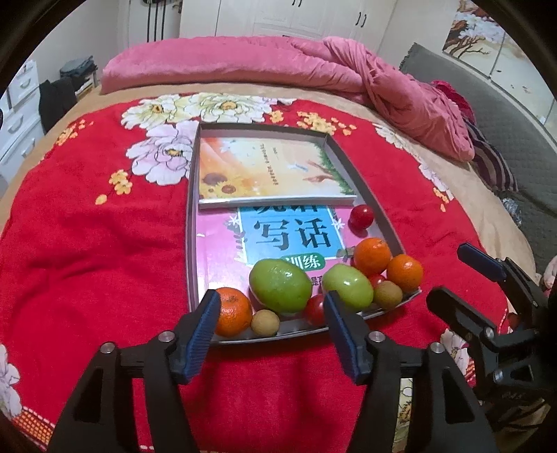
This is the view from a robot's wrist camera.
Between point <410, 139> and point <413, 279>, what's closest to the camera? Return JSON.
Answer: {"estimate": "point <413, 279>"}
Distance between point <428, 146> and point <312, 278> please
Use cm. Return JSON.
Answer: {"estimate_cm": 73}
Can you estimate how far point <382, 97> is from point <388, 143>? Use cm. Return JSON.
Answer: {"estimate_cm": 28}
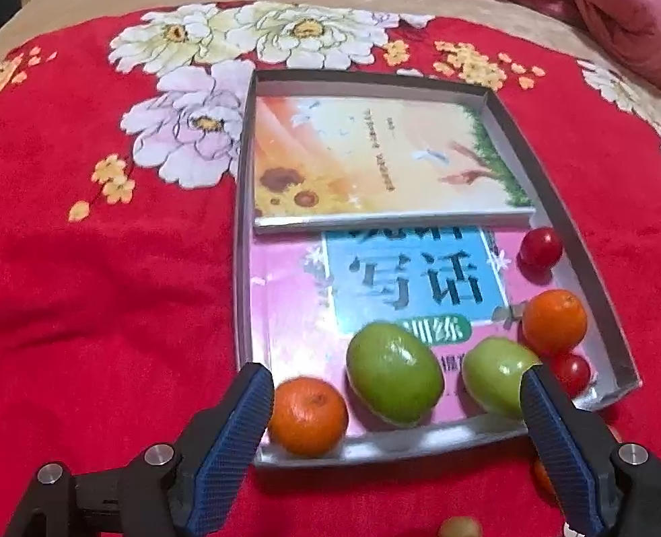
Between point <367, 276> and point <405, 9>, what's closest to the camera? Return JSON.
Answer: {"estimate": "point <367, 276>"}
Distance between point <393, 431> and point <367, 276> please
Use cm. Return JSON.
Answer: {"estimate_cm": 9}
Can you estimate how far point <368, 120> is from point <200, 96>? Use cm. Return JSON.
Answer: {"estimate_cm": 15}
